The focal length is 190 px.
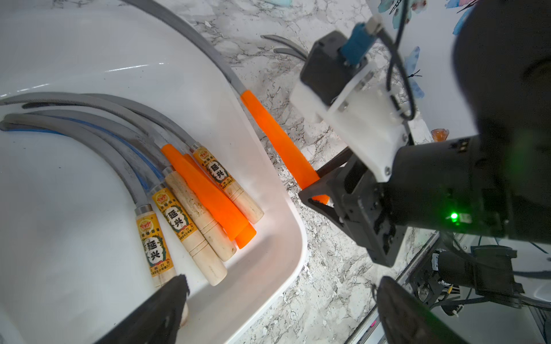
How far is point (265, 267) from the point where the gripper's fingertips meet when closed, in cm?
18.6

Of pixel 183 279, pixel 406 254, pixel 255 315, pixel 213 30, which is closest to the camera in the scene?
pixel 183 279

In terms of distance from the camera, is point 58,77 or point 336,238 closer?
point 58,77

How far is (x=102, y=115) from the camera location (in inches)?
9.50

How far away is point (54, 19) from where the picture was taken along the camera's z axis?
0.19m

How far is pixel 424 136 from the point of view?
552 millimetres

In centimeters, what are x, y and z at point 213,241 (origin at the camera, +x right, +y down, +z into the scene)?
(-8.1, 7.9, 24.5)

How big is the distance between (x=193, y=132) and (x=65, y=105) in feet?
0.47

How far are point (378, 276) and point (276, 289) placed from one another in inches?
10.22

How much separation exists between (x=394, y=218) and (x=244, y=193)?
189 mm

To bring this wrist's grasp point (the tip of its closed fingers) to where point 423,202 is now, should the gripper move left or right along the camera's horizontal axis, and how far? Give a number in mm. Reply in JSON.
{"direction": "right", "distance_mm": 88}

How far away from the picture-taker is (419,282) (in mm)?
401

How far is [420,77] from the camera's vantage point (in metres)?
0.61

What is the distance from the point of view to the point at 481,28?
6.0 cm

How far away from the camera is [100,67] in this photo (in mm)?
246

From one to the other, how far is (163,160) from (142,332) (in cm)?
22.2

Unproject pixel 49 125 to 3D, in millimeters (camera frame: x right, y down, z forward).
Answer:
(-255, -52, 215)

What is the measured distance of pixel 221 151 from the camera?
0.30 metres

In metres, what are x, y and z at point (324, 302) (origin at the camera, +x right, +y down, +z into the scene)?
(0.077, 0.197, 0.318)

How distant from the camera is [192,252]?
0.23 meters

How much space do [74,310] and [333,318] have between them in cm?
33.8

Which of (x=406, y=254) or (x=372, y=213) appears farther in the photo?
(x=406, y=254)

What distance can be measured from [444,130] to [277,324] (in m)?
0.71

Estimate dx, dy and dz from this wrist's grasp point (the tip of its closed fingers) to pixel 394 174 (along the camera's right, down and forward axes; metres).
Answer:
(0.075, -0.051, 0.030)

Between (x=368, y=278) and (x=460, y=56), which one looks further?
(x=368, y=278)

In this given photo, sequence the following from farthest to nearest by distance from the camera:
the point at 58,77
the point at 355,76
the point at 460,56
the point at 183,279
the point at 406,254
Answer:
1. the point at 406,254
2. the point at 58,77
3. the point at 355,76
4. the point at 183,279
5. the point at 460,56

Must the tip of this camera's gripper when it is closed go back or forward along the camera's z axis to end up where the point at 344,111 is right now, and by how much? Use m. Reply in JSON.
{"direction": "forward", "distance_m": 0.029}
